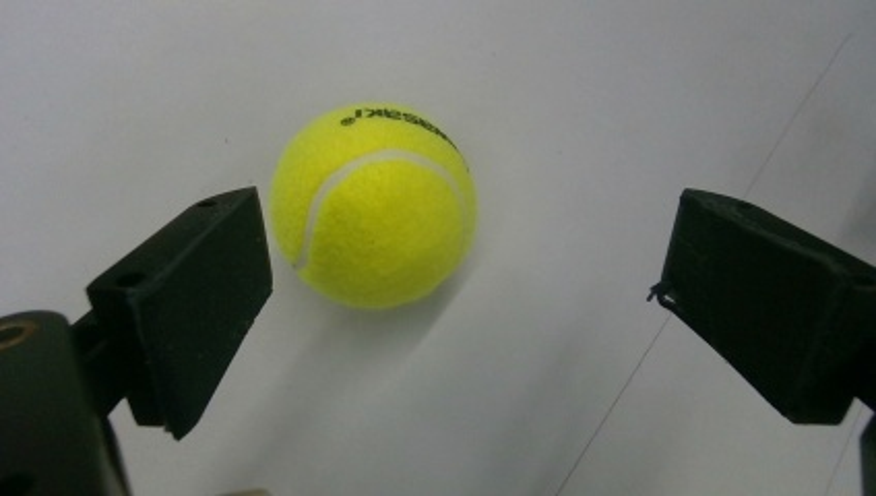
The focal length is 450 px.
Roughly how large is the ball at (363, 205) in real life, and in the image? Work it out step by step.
Real size ≈ 6.2 cm
Edges: (269, 205), (476, 205)
Apparent size = 476 - 269 = 207 px
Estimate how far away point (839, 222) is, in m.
0.226
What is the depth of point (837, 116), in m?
0.246
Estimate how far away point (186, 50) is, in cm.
19.1
